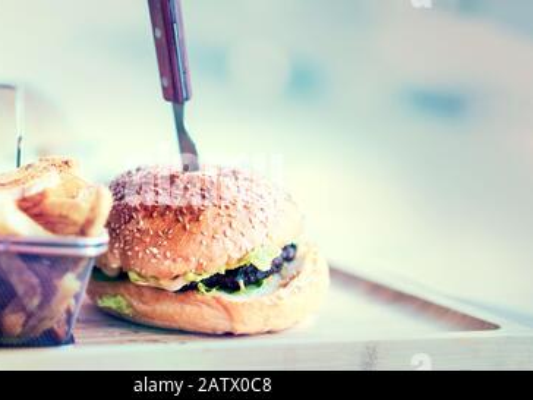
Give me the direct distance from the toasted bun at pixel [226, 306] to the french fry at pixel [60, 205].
14.2 cm
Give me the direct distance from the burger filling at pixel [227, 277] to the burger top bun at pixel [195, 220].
3.4 cm
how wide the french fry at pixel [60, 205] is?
2.2 cm
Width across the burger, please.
11.2 cm
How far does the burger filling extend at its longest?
10.3 cm
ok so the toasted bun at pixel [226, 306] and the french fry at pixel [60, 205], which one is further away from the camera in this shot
the toasted bun
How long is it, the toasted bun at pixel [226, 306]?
11.8 cm
